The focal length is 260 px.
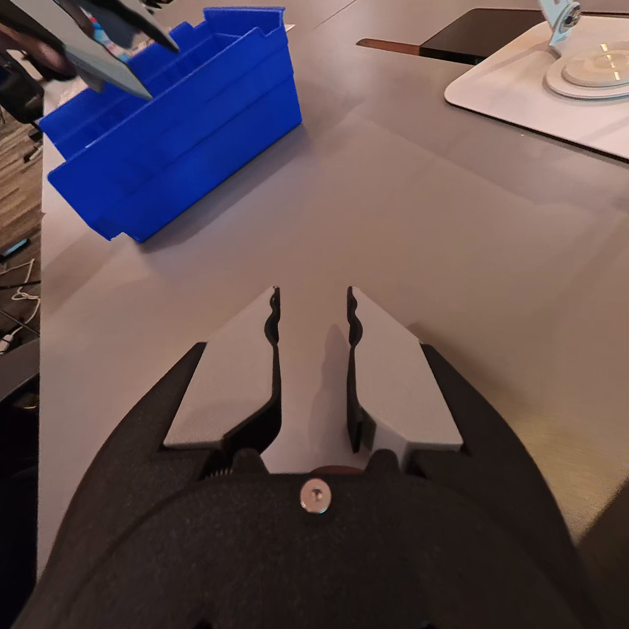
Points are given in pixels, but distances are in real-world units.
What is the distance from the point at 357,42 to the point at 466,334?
51.3 centimetres

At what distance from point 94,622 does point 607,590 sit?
0.180m

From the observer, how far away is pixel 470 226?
0.675 ft

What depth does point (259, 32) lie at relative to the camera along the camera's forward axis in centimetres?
25.9

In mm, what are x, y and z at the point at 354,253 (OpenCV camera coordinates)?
(35, -53, 226)

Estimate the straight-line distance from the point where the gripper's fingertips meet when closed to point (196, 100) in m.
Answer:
0.257

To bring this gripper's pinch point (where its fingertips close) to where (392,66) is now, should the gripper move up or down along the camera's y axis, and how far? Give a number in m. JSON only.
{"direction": "up", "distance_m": 0.317}

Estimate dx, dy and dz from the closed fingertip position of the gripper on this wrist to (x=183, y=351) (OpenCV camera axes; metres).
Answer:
(-0.114, 0.046, 0.078)

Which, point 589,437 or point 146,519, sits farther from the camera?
point 589,437

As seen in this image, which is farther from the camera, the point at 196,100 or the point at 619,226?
the point at 196,100

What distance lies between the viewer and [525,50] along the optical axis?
0.281 meters

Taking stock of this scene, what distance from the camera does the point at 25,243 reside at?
7.292 ft

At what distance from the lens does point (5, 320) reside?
1780mm

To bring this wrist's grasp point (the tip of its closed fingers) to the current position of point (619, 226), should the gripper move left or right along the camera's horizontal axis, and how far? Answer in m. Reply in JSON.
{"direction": "right", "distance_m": 0.200}

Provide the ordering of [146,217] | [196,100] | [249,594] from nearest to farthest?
[249,594] < [196,100] < [146,217]

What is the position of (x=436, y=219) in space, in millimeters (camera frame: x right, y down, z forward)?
(100, -78, 218)

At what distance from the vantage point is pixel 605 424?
0.429ft

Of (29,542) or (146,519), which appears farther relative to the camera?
(29,542)

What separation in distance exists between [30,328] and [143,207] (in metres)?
2.005

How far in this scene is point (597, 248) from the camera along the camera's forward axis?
17.1 centimetres

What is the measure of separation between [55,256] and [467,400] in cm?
52.5

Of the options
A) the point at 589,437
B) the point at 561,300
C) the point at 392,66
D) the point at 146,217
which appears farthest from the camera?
the point at 392,66

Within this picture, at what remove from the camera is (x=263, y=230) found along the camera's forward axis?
27.4 cm

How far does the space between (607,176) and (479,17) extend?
0.329m

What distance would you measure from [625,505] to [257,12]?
496 millimetres

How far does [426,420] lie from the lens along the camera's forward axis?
0.222 feet

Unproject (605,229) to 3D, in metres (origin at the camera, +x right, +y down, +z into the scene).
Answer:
(0.193, -0.056, 0.175)
